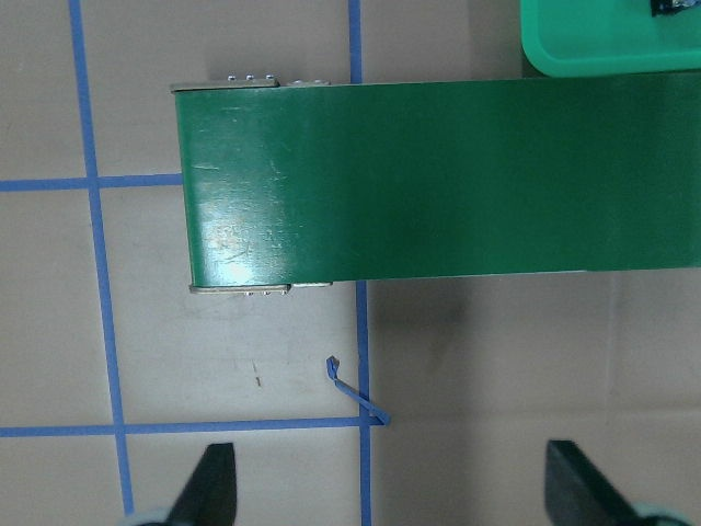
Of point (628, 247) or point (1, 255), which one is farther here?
point (1, 255)

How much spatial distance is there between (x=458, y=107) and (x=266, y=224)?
17.0 centimetres

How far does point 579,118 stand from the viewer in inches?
15.08

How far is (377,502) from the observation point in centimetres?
51.1

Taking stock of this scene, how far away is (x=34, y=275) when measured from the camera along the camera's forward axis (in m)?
0.468

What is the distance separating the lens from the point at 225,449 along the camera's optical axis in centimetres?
13.8

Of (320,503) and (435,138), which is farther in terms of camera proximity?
(320,503)

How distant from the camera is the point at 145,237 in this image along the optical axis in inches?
18.28

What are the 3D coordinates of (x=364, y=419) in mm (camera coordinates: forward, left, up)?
(496, -9, -153)

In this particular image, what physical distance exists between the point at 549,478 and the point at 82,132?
46.1 cm

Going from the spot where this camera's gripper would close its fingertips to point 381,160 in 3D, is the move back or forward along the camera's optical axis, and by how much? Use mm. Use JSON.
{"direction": "forward", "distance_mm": 225}

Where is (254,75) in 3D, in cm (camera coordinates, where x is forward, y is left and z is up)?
(44.4, 8.8, 16.4)

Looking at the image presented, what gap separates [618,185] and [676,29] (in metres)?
0.172

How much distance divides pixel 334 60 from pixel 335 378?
29.2 cm

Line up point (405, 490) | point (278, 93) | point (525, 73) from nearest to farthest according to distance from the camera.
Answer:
point (278, 93) → point (525, 73) → point (405, 490)

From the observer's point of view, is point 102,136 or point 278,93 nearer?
point 278,93

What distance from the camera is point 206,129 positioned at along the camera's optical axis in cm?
38.2

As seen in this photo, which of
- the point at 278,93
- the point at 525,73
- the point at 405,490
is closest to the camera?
the point at 278,93

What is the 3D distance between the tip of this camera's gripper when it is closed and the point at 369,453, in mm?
366

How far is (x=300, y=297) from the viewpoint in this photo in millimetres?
476

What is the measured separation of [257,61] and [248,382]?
0.970ft

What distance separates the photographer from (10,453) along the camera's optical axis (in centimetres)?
49.7

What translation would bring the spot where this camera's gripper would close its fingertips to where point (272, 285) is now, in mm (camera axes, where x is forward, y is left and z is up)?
(240, 77, 40)

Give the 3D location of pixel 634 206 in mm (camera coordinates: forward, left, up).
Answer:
(394, -218, 44)

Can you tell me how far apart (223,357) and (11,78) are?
31.0 centimetres

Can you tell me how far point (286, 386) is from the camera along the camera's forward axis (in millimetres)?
490

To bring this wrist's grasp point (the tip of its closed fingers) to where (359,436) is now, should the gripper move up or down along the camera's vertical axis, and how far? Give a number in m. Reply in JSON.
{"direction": "down", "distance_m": 0.113}
